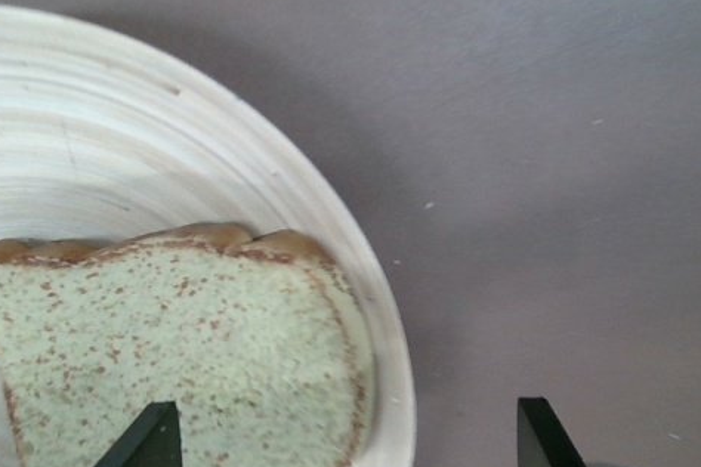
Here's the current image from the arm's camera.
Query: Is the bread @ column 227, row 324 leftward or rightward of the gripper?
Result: left
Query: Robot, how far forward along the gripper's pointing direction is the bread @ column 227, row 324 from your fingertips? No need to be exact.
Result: 5 centimetres
